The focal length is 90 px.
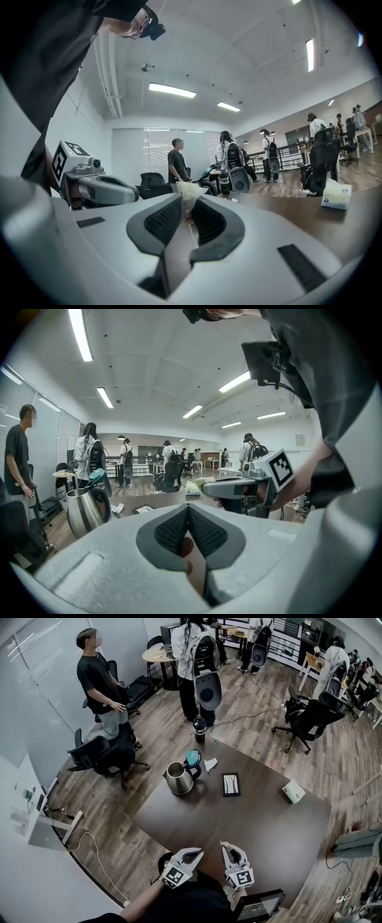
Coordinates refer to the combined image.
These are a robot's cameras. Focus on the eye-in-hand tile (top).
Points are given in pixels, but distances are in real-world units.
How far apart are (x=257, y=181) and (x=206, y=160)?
6.821ft

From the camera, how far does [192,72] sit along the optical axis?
227.8 centimetres

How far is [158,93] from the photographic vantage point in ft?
8.920

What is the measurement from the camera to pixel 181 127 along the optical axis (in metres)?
3.241

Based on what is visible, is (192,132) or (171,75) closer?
(171,75)

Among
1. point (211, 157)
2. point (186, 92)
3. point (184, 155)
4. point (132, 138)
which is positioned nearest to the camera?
point (186, 92)

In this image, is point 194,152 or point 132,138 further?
point 194,152

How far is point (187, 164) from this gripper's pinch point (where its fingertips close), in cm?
294.7

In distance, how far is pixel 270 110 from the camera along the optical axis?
2.924 m

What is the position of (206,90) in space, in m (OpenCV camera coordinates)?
(0.666, -2.309, 3.039)

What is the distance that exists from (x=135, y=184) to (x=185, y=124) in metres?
2.616

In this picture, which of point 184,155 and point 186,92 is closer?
point 186,92

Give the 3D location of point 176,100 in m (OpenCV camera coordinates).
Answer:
(-0.522, -2.031, 3.349)

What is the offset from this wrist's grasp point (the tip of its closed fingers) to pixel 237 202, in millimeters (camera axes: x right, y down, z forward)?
(333, 295, 409)

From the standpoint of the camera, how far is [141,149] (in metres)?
2.497

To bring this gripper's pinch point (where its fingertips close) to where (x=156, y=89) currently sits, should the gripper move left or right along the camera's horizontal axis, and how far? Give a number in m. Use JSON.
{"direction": "left", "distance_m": 0.757}

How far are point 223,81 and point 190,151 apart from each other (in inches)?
111.46

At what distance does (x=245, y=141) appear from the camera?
16.898ft

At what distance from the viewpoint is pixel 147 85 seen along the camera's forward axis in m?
2.318

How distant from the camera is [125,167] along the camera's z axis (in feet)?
7.232

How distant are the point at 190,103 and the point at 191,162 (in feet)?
8.393

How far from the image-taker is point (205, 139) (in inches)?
142.34

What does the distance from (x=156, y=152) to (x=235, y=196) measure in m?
2.500

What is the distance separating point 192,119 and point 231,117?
9.126ft

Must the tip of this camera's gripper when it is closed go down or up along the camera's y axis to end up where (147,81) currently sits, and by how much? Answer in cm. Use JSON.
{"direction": "up", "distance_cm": 215.6}

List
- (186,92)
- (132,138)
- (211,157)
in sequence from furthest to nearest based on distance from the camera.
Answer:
1. (211,157)
2. (132,138)
3. (186,92)

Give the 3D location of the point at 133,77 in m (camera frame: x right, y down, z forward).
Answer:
(-1.557, -2.052, 1.854)
